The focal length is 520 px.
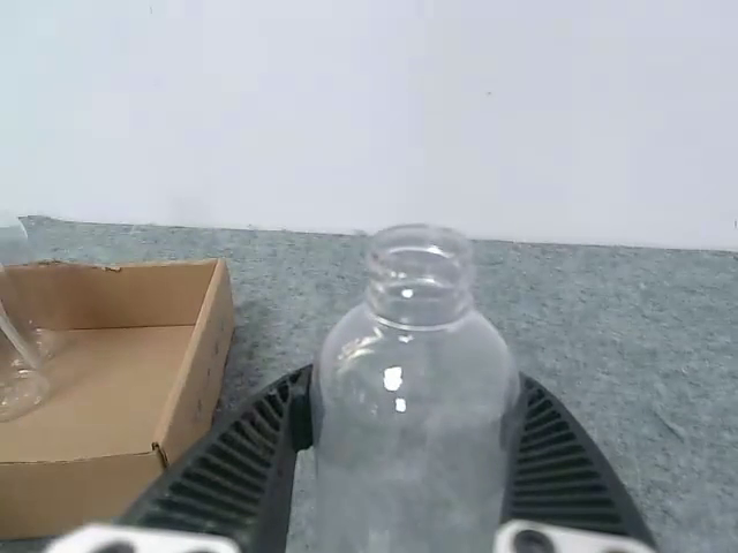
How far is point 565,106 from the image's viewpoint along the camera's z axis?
1.324 feet

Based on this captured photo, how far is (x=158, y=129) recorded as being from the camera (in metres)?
0.441

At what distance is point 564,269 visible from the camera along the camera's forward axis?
430mm

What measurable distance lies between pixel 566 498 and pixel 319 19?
0.386 m

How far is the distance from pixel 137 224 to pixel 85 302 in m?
0.166

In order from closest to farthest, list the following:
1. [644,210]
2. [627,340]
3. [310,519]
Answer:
1. [310,519]
2. [627,340]
3. [644,210]

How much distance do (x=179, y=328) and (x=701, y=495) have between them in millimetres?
320

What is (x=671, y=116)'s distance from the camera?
0.401 m

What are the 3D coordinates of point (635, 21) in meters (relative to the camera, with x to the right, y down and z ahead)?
(0.180, -0.180, 0.366)

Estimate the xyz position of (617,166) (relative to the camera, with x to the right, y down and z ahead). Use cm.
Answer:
(19.4, -9.1, 42.6)

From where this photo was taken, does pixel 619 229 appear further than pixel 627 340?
Yes

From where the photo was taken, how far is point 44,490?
0.687 ft

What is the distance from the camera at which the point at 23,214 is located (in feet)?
1.608

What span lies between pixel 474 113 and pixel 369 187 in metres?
0.107

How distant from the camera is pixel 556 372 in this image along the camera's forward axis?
1.063 feet

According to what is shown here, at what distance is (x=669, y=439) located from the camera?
284 millimetres

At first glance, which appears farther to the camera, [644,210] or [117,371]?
[644,210]
